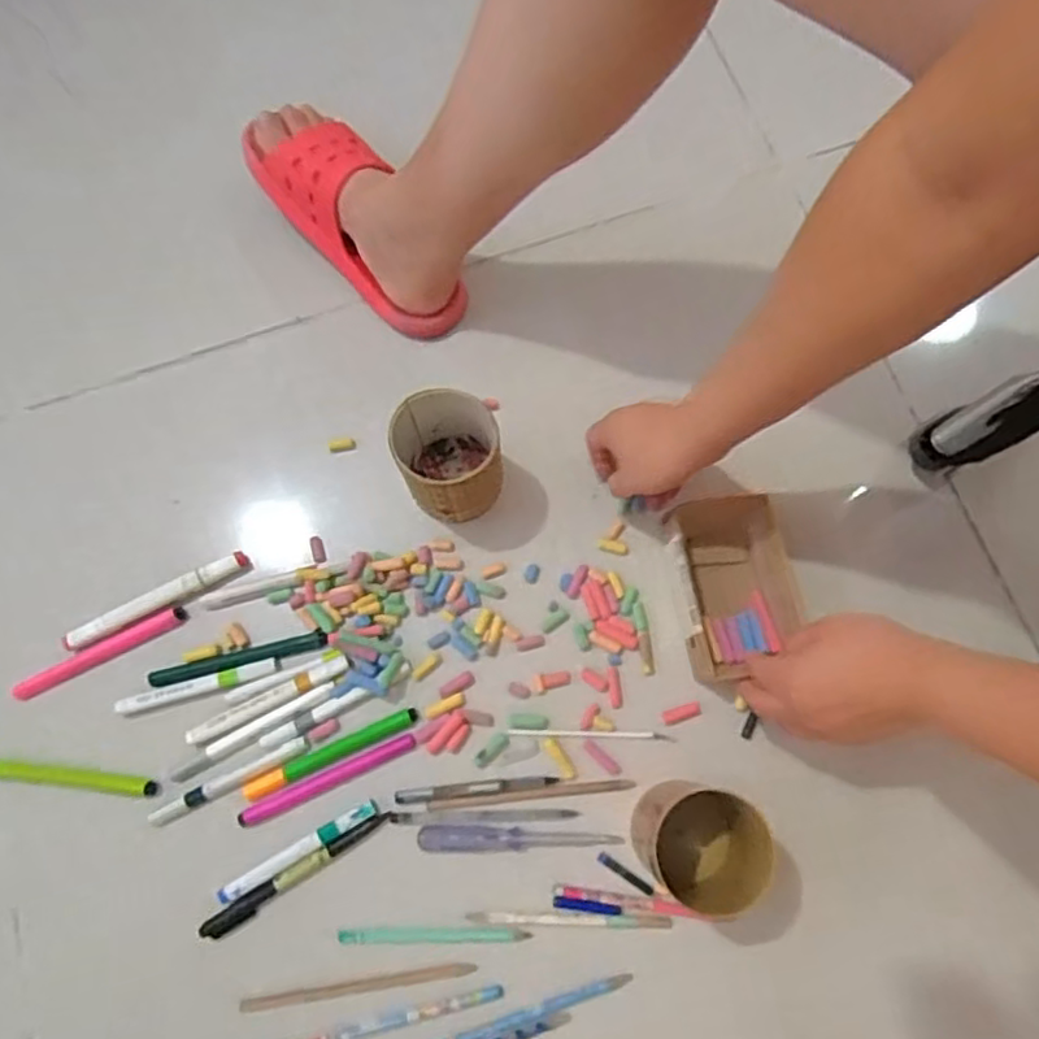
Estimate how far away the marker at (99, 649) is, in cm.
62.5
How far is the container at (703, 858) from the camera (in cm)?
54.1
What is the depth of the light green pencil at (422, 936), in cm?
57.0
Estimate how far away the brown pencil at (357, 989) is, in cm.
56.3
